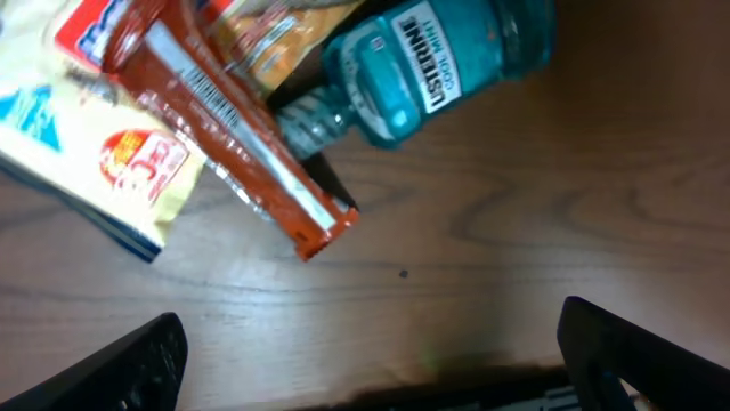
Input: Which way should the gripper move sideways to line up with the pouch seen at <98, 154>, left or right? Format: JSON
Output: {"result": "left"}
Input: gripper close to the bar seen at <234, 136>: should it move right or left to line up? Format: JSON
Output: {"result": "left"}
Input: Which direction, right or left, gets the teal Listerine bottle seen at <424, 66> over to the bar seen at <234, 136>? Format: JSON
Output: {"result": "left"}
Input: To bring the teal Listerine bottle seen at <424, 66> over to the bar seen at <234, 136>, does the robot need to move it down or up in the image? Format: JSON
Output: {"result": "down"}
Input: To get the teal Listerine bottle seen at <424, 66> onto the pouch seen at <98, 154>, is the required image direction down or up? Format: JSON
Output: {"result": "down"}
